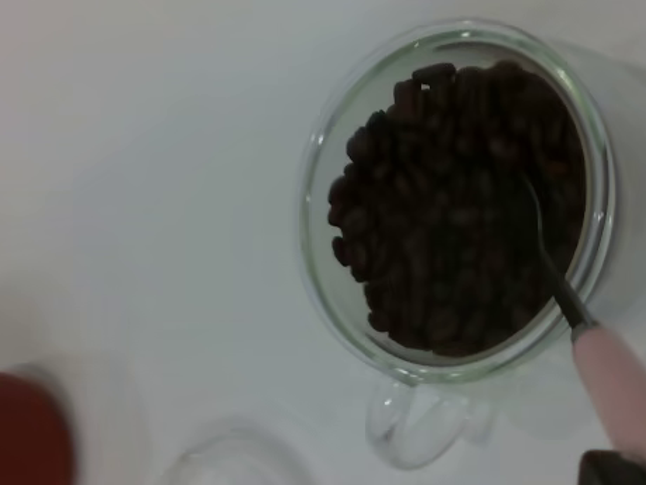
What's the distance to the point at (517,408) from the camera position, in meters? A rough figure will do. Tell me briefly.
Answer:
0.28 meters or so.
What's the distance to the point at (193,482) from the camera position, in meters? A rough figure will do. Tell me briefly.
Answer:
0.36 meters or so.
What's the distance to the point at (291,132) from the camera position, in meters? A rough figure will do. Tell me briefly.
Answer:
0.34 meters or so.
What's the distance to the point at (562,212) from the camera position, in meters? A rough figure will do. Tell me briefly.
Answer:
0.21 meters or so.
